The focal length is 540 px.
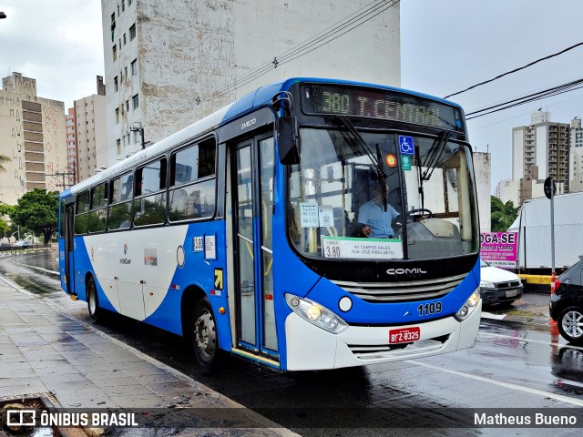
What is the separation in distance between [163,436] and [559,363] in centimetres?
599

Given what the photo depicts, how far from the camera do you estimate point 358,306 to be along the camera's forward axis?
537cm

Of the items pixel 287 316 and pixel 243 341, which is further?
pixel 243 341

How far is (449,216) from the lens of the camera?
6.16 metres

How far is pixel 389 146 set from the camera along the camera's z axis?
19.1 ft

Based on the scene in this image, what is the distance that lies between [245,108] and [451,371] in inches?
177

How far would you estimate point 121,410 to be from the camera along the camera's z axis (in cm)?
570

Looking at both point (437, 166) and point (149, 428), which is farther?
point (437, 166)

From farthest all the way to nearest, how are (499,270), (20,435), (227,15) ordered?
(227,15)
(499,270)
(20,435)

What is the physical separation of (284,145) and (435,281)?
2.18 meters

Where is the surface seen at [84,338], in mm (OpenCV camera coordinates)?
(-3860, 2231, 10133)

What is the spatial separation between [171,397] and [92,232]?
7543mm

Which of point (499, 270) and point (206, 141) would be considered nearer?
point (206, 141)

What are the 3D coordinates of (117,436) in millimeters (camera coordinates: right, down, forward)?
(-1610, 2013, 5020)

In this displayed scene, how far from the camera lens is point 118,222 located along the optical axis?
10.8 meters

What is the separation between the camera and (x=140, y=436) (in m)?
5.00

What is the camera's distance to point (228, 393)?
672 cm

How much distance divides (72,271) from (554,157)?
6902 cm

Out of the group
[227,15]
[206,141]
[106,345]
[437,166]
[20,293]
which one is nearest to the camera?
[437,166]

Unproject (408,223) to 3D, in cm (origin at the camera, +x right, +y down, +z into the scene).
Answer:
(123, 5, 574)

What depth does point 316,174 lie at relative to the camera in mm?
5539

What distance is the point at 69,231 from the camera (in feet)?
50.1

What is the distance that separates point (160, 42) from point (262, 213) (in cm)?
4195
